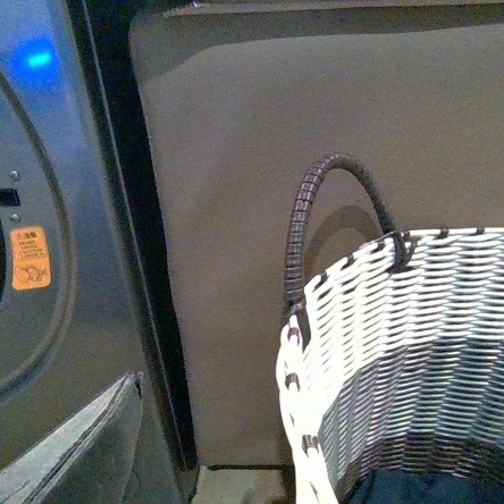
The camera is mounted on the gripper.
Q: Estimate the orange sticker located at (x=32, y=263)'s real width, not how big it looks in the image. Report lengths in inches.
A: 1.3
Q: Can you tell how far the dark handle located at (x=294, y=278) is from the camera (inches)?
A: 11.1
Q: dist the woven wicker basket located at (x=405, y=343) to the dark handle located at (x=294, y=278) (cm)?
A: 21.1
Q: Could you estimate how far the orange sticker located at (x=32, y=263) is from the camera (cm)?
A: 41.5
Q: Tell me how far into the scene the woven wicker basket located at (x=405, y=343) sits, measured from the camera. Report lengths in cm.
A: 44.6
